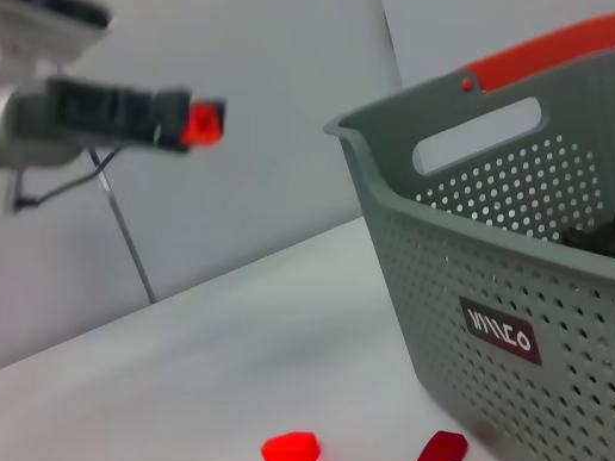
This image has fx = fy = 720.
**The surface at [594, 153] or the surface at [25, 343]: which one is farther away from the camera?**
the surface at [25, 343]

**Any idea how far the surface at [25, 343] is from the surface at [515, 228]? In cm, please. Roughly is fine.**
58 centimeters

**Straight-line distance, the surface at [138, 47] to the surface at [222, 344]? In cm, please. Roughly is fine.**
35 centimeters

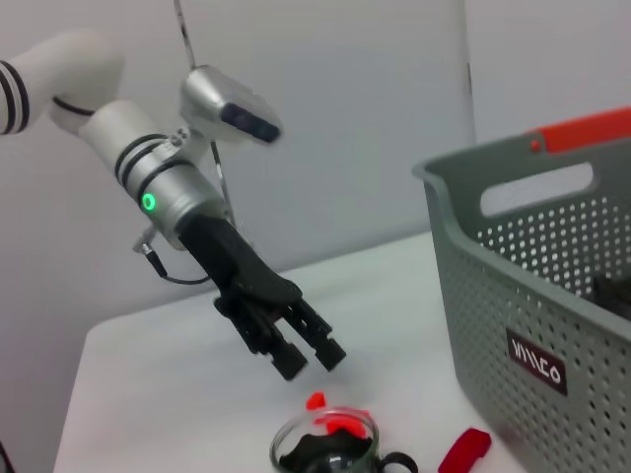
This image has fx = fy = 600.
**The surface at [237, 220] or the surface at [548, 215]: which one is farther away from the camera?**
the surface at [237, 220]

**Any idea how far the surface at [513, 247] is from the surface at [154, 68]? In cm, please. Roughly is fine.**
52 centimeters

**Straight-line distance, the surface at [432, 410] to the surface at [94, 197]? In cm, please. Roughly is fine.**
55 centimeters

